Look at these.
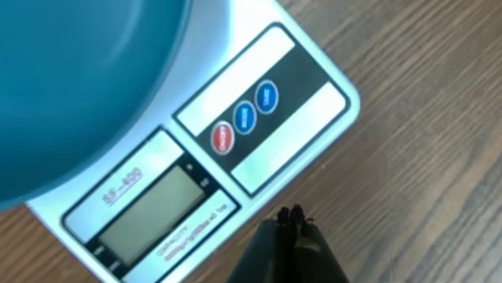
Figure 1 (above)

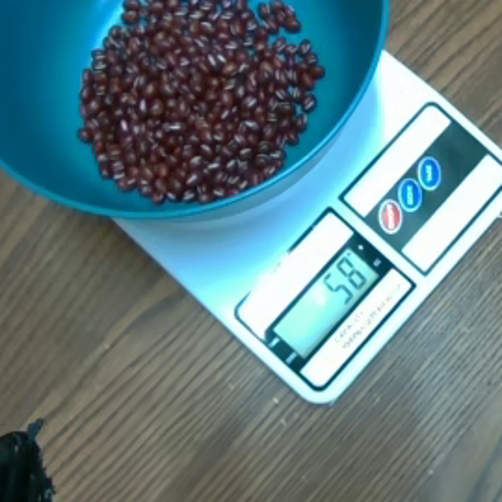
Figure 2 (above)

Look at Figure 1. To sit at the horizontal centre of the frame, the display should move right.
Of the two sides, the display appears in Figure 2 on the right.
